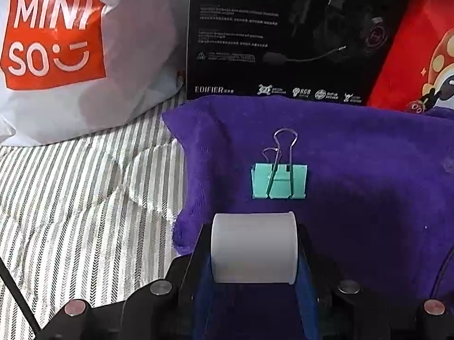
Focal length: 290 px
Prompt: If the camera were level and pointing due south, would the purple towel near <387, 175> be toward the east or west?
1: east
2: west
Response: 2: west

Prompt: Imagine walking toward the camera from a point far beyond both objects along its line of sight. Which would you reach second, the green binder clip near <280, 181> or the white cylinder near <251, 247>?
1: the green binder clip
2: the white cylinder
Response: 2: the white cylinder

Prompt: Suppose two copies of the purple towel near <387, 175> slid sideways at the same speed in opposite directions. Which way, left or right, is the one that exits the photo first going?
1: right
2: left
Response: 1: right

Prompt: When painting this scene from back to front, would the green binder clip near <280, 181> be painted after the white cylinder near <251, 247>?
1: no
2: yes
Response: 1: no

